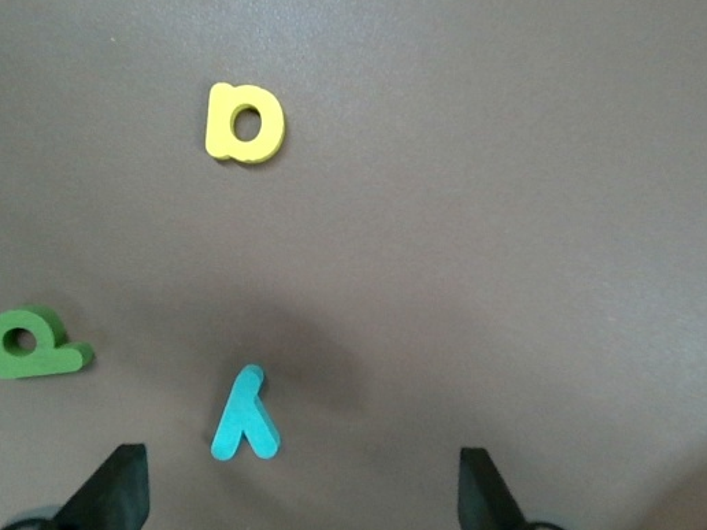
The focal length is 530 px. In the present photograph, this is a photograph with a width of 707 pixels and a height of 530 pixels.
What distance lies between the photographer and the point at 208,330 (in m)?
0.188

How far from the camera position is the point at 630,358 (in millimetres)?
192

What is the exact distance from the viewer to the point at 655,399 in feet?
0.637

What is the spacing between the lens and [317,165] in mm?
183

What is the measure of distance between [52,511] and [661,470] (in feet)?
0.748

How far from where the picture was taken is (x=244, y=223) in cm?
18.4

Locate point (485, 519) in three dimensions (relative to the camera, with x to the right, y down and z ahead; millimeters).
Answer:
(30, 58, 120)

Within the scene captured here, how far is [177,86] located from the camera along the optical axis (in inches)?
7.03

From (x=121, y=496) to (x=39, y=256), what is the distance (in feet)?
0.318

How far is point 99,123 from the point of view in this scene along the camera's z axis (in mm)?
179

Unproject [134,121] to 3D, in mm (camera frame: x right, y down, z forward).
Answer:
(-75, -49, 180)

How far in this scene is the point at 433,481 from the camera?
19.6 centimetres

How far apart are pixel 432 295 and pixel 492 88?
0.074 meters

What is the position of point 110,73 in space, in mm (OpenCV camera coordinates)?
(-83, -65, 178)

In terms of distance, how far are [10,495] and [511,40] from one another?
0.244 m

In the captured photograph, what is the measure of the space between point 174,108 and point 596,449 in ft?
0.638

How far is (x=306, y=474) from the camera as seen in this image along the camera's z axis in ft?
0.640
